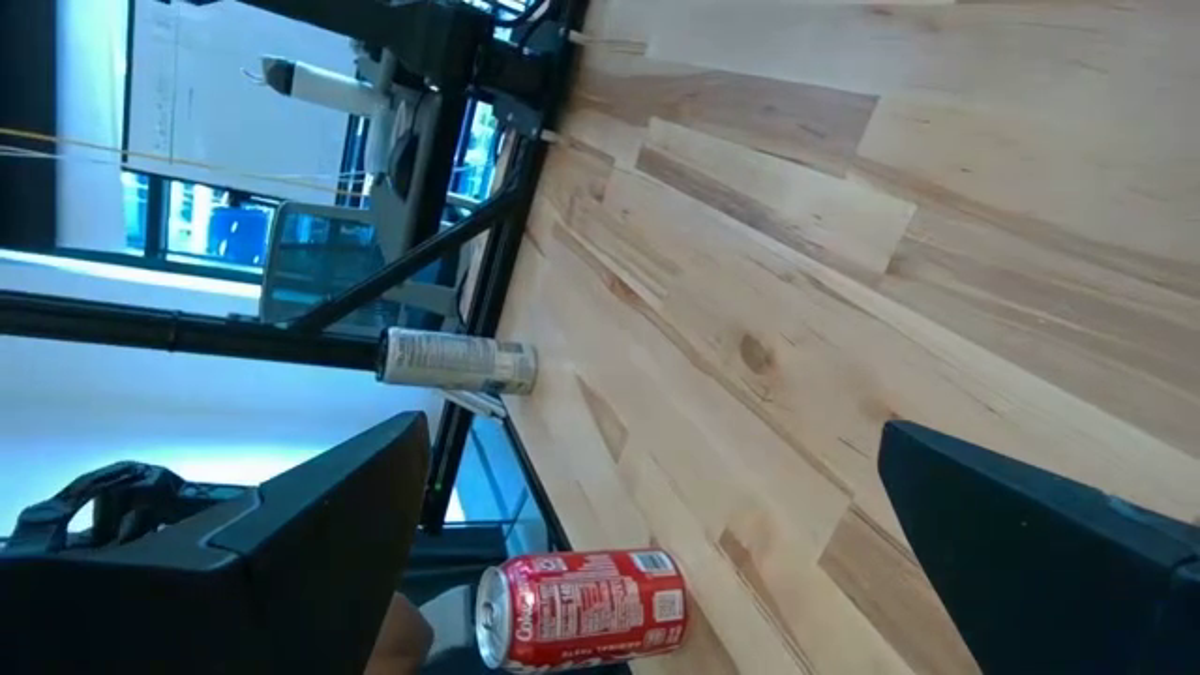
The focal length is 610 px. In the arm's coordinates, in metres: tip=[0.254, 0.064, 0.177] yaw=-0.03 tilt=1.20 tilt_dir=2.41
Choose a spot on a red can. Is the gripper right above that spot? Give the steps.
Red can: pixel (576, 610)
Where the gripper would land: (1171, 474)
Offset right in the image: about -0.249 m
Offset up in the image: about -0.066 m
Image right, in the arm's axes = (cos(yaw), sin(yaw)) = (cos(-0.03), sin(-0.03)) = (1.000, -0.030)
Image up, in the arm's axes = (-sin(yaw), cos(yaw)) = (0.030, 1.000)
Move = offset right * image right + offset up * image up = -0.249 * (1.000, -0.030) + (-0.066) * (0.030, 1.000) = (-0.251, -0.059) m
New position = tip + move = (0.254, 0.064) + (-0.251, -0.059) = (0.003, 0.005) m
Length of the move = sqrt((-0.251)^2 + (-0.059)^2) = 0.258 m
Lined up (within 0.02 m)? 0.258 >= 0.02, so no
